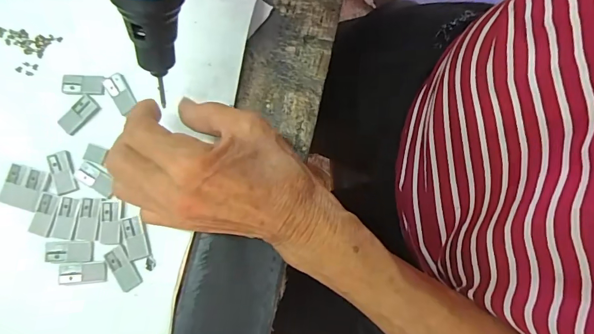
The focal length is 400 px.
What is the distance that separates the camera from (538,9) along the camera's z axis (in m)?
0.218

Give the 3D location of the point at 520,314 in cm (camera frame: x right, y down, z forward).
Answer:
(11.8, 7.8, 21.1)

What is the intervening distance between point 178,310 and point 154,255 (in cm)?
3.8

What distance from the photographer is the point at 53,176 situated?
0.867ft

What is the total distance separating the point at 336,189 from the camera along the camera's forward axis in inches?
18.20

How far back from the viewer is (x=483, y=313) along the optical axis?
0.756ft

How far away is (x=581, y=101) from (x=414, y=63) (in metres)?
0.185

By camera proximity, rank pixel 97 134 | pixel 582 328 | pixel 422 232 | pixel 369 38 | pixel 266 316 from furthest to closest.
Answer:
1. pixel 369 38
2. pixel 422 232
3. pixel 97 134
4. pixel 266 316
5. pixel 582 328

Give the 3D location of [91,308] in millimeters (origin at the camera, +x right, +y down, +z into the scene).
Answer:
(-129, 89, 251)

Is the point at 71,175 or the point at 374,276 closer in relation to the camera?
the point at 374,276

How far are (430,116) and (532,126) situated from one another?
0.089 metres

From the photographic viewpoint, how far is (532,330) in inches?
8.06

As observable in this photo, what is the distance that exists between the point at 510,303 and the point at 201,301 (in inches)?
6.93

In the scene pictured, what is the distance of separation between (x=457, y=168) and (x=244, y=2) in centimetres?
19.0

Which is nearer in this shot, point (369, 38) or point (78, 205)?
point (78, 205)

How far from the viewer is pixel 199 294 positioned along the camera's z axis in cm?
24.4

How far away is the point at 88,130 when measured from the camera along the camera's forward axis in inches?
10.61

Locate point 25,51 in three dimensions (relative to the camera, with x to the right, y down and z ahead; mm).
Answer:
(-192, -81, 282)

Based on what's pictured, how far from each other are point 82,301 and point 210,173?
0.139 m

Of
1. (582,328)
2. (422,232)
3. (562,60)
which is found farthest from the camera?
(422,232)

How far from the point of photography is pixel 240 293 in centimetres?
24.4

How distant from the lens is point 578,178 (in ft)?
0.638

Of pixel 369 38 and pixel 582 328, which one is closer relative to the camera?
pixel 582 328
